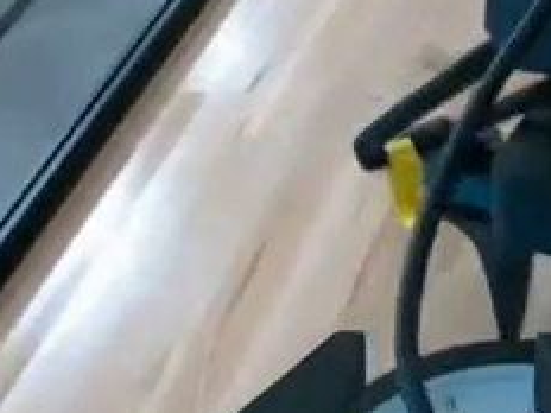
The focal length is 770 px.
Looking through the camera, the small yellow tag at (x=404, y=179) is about 300 millimeters away.
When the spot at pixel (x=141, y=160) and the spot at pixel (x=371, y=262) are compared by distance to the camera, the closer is the spot at pixel (x=371, y=262).
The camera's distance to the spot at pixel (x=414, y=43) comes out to 509 millimeters.
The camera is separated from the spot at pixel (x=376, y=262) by 414 millimeters.
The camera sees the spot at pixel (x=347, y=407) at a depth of 81 millimeters.
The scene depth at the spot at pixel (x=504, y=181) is 237 millimeters.
